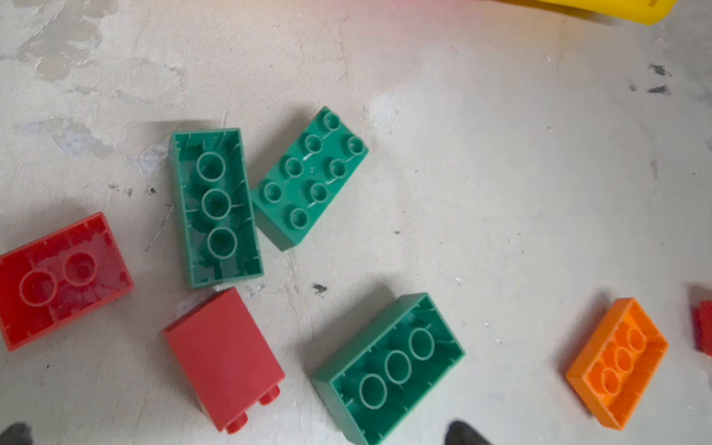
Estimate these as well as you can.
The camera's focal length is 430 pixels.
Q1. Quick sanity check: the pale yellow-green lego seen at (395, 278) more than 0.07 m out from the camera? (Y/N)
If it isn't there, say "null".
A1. null

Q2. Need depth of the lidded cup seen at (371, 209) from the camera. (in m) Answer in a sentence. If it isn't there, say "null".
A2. null

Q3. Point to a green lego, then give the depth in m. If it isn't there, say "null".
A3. (386, 369), 0.200 m

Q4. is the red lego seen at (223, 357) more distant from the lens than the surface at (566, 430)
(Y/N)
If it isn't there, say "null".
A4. N

